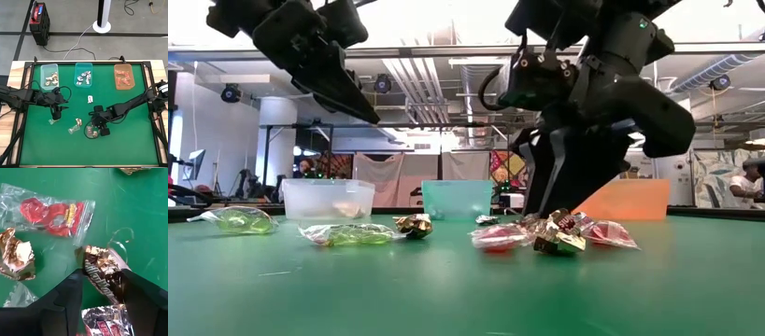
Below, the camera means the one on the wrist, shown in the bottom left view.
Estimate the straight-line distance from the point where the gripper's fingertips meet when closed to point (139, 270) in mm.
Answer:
30

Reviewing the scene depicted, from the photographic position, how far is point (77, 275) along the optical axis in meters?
0.092

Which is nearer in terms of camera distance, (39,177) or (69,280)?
(69,280)

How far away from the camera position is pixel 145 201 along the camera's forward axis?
0.126 m

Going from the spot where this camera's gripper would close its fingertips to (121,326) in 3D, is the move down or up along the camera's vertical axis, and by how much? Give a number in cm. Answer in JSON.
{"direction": "down", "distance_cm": 3.4}

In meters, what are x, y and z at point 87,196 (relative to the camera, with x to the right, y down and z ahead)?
(0.003, -0.046, 0.125)

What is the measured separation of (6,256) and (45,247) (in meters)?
0.028

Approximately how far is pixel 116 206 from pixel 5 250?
0.091m

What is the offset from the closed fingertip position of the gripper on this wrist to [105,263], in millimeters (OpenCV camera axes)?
(-1, -10, -8)

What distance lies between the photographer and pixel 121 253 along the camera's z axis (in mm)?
120

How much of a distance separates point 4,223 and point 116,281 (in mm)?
94

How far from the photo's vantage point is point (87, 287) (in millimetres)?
116

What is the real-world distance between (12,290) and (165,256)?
0.401 ft

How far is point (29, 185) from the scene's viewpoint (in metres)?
0.127

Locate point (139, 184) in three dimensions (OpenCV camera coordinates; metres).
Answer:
(0.048, -0.058, 0.127)

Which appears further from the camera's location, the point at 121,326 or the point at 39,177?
the point at 39,177

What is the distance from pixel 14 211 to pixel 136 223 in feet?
0.318

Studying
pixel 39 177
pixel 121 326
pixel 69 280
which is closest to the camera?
pixel 69 280

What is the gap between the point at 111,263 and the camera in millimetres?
101

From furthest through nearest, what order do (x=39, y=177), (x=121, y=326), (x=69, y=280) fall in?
1. (x=39, y=177)
2. (x=121, y=326)
3. (x=69, y=280)

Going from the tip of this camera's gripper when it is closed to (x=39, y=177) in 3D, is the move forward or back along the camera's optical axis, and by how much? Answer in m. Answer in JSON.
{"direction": "forward", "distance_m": 0.019}

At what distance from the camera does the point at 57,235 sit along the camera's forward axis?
0.120m

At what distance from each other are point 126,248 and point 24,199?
0.089 m

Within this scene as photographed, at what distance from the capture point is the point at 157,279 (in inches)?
4.64

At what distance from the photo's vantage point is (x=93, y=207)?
0.124m

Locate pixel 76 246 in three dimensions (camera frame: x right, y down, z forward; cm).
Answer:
(-0.5, -0.5, 11.9)
